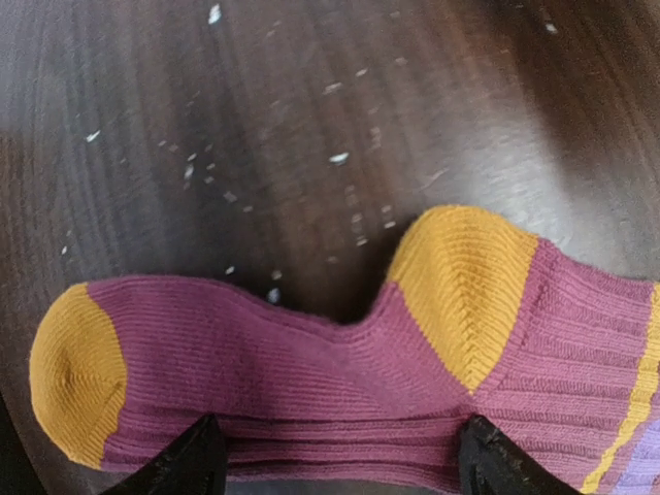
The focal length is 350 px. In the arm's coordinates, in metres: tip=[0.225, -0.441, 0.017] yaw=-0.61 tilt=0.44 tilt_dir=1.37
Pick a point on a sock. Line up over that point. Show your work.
Sock: pixel (487, 324)
Spot straight below the gripper: (342, 437)
Gap right in the picture ~ 0.039 m
Gap up in the picture ~ 0.036 m
Picture right, in the arm's axes = (cos(yaw), sin(yaw)) = (cos(-0.61), sin(-0.61)) = (0.820, -0.573)
Picture up, in the arm's axes = (-sin(yaw), cos(yaw)) = (0.573, 0.820)
Move = gap right * picture right + gap up * picture up = 0.039 * (0.820, -0.573) + 0.036 * (0.573, 0.820) = (0.053, 0.007) m
Goal = tip + move = (0.225, -0.441) + (0.053, 0.007) = (0.278, -0.434) m
Distance to move = sqrt(0.053**2 + 0.007**2) = 0.053 m
Lined up before the move (within 0.02 m)? 0.053 >= 0.02, so no
